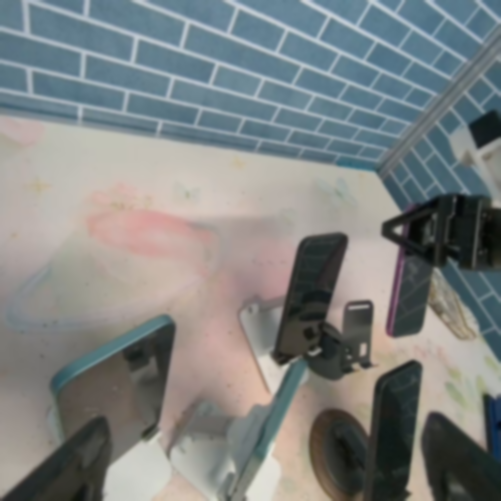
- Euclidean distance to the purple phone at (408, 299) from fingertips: 28.4 cm
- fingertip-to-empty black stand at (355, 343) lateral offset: 12.3 cm to the right
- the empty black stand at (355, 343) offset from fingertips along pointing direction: 25.4 cm
